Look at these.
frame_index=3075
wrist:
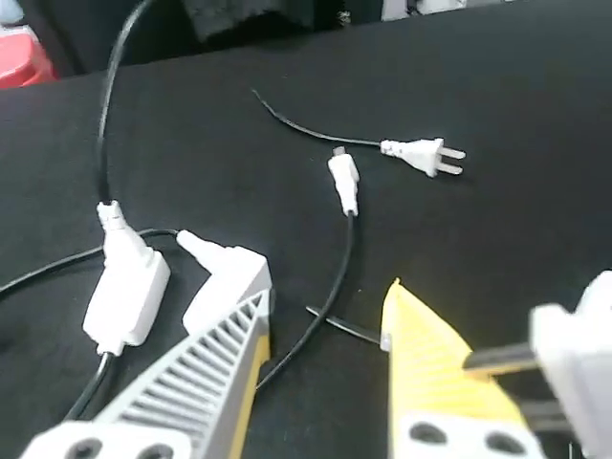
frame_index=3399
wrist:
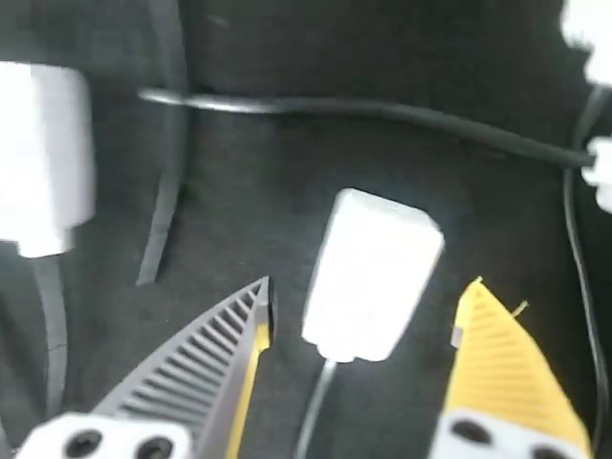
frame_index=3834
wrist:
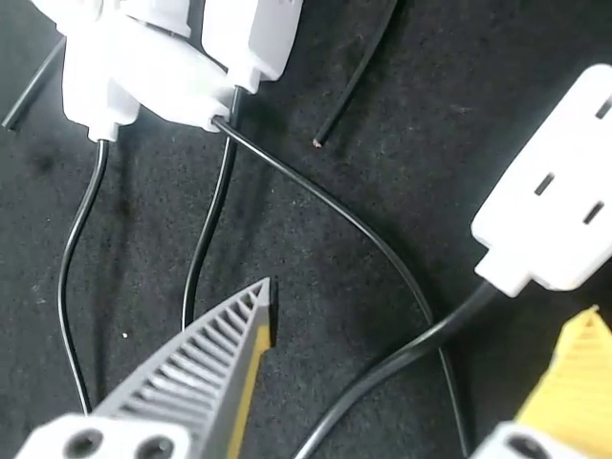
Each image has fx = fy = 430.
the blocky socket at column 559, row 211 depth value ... 0.106 meters
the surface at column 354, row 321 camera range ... 0.140 meters
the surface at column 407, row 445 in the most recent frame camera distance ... 0.130 meters
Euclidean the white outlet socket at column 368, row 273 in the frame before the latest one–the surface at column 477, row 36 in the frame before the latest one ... 0.078 meters
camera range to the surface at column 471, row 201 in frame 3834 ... 0.129 meters
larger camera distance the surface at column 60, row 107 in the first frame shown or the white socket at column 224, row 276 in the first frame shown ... The surface at column 60, row 107 in the first frame shown
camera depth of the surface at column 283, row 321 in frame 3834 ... 0.151 meters
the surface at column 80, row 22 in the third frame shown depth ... 0.160 meters
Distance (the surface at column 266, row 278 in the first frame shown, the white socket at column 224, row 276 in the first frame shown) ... 0.025 meters
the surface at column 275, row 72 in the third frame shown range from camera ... 0.154 meters
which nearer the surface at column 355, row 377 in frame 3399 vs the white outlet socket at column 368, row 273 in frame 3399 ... The white outlet socket at column 368, row 273 in frame 3399
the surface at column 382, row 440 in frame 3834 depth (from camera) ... 0.134 meters
